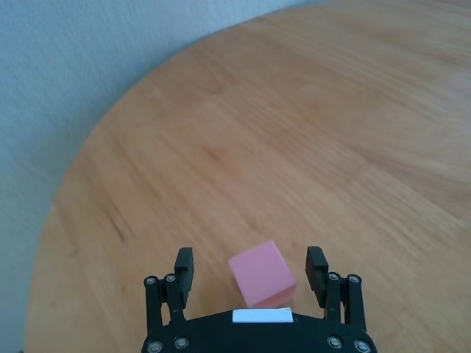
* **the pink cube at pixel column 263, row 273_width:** 3.0 cm.
